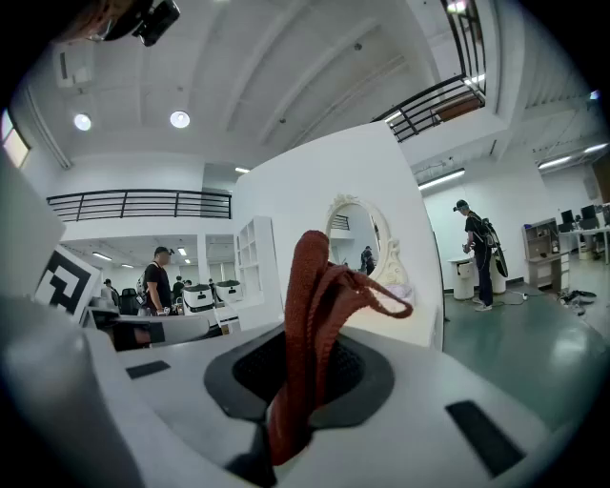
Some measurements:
The z-distance from the camera to the spot at pixel [256, 252] is 1.728m.
The estimated depth of the dark red cloth at [310, 324] from the camera is 0.082m.
The camera sees the spot at pixel [221, 292] at a depth of 2.511m.
Relative to the camera, the spot at pixel [409, 297] sits at a depth of 0.623m.
